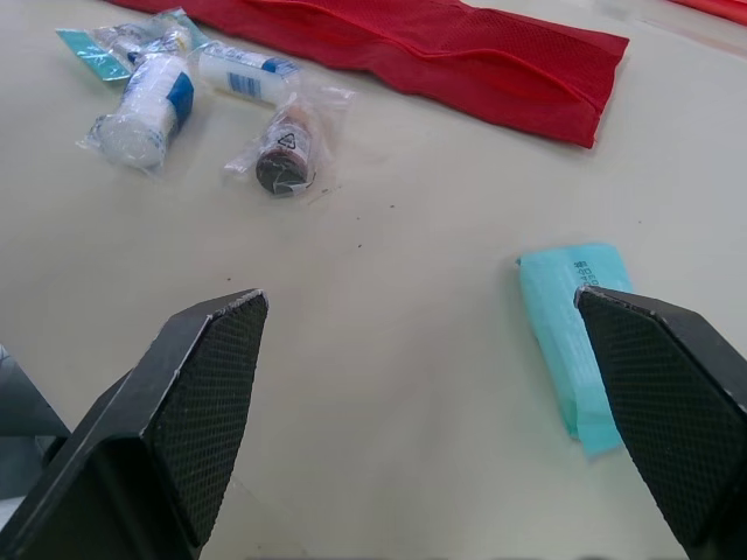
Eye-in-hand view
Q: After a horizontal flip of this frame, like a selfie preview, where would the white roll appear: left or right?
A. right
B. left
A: A
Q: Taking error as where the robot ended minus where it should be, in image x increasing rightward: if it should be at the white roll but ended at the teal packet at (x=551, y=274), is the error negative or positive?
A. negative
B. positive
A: B
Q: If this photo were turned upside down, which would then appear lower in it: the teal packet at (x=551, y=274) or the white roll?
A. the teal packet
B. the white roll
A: B
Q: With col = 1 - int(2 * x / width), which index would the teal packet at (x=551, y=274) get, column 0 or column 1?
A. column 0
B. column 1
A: A
